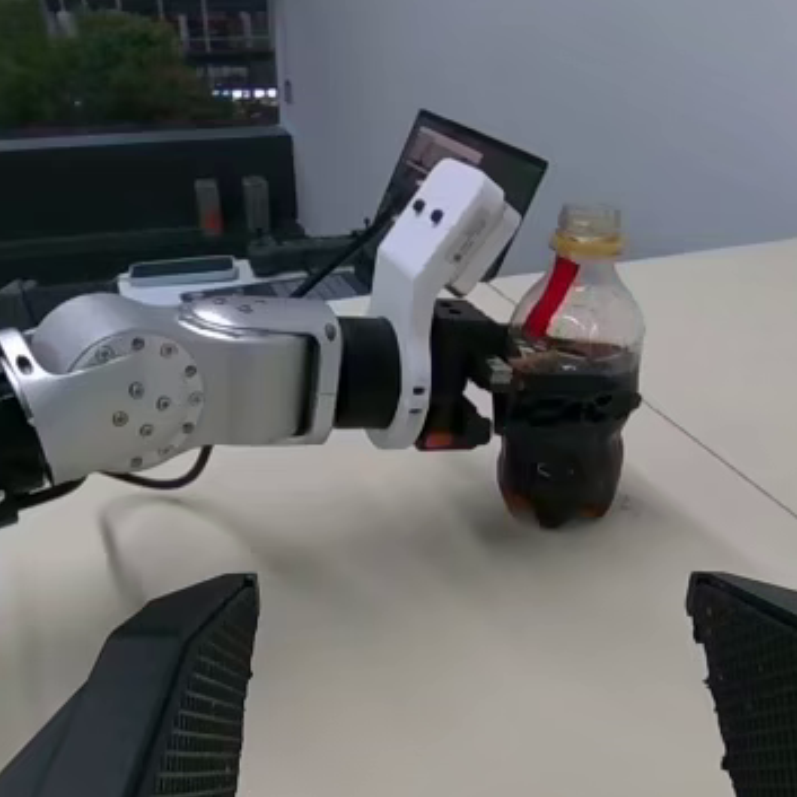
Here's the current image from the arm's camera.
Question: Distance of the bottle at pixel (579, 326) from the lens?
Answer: 38.3 centimetres.

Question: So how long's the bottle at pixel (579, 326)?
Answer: 14.4 centimetres.

